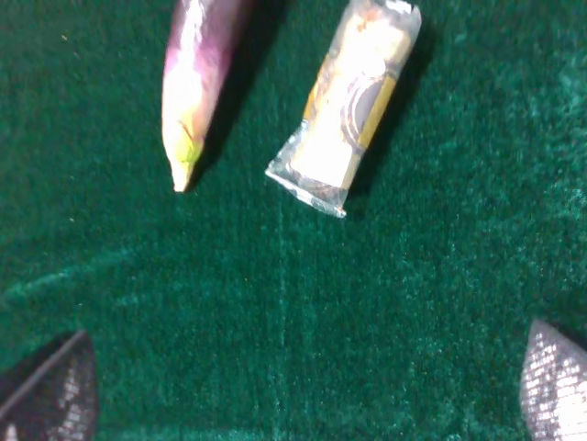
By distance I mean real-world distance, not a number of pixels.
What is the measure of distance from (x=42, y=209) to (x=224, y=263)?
0.137 metres

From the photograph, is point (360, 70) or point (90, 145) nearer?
point (360, 70)

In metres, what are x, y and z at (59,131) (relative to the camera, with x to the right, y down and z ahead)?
(-0.162, -0.064, 0.388)

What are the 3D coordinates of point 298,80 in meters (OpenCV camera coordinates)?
(0.004, -0.092, 0.356)

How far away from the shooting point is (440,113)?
1.116 feet

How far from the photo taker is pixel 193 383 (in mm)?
376

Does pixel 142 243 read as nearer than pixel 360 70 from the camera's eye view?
No

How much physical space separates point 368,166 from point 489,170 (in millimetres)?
72

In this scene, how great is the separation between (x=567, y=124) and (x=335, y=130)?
0.447ft

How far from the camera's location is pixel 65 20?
1.263 ft

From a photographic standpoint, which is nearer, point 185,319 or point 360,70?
point 360,70

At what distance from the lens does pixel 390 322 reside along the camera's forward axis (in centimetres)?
35.0

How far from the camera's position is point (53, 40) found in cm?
38.7

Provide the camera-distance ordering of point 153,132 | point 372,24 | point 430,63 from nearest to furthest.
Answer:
point 372,24 < point 430,63 < point 153,132

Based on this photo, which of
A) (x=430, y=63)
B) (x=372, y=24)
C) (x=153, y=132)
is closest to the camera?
(x=372, y=24)

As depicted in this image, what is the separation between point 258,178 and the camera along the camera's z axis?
14.28 inches

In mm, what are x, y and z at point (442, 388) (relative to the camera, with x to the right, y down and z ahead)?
(94, 101, 345)

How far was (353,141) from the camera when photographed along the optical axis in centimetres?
32.3

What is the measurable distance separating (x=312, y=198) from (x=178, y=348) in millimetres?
139

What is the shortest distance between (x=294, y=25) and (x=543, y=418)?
303mm

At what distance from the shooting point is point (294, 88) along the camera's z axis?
35.7 centimetres

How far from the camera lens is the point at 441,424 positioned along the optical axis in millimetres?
346

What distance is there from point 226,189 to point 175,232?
0.151 ft
